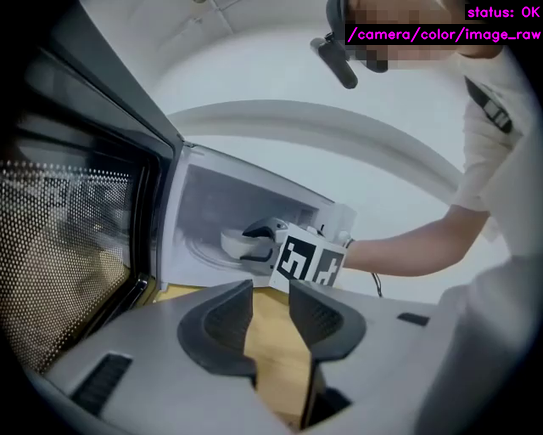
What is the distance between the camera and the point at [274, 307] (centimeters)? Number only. 24
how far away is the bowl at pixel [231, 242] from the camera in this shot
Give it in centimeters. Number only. 27
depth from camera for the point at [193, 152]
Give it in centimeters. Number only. 16
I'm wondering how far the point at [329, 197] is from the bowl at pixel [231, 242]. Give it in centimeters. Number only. 57
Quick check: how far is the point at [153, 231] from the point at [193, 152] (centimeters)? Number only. 13
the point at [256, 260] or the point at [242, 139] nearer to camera point at [256, 260]
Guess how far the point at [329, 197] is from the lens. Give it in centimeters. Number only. 64
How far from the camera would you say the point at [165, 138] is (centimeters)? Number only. 10
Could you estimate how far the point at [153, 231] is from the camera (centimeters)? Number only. 13
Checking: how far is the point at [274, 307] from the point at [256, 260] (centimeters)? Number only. 11
